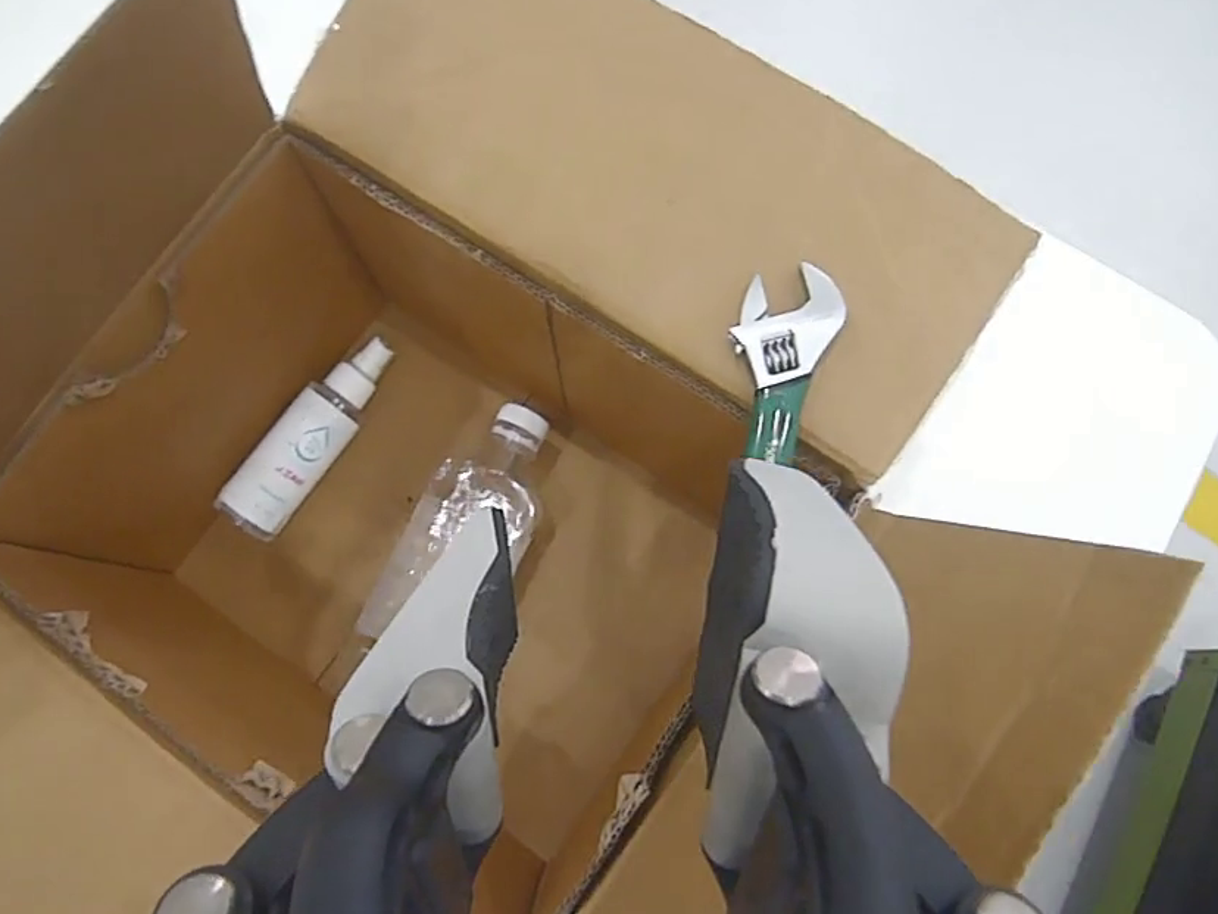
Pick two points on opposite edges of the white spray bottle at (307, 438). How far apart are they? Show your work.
Physical size ≈ 13.5 cm
Endpoints: (239, 524), (384, 342)
Apparent size = √((384 − 239)² + (524 − 342)²) = 233 px
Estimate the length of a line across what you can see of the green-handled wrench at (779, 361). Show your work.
Physical size ≈ 3.2 cm
Endpoints: (733, 344), (812, 374)
Apparent size = √((812 − 733)² + (374 − 344)²) = 85 px
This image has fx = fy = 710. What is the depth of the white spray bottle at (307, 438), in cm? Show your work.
Depth = focal length × physical size ÷ apparent size = 710 × 13.5 ÷ 233 = 41.1 cm
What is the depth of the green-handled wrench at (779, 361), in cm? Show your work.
Depth = focal length × physical size ÷ apparent size = 710 × 3.2 ÷ 85 = 26.7 cm
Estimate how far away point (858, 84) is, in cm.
117.9
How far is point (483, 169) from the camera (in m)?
0.287
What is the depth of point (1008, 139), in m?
1.161
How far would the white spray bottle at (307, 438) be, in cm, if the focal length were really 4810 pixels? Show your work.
Depth = focal length × physical size ÷ apparent size = 4810 × 13.5 ÷ 233 = 278.7 cm
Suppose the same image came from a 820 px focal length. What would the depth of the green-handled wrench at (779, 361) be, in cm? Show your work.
Depth = focal length × physical size ÷ apparent size = 820 × 3.2 ÷ 85 = 30.9 cm
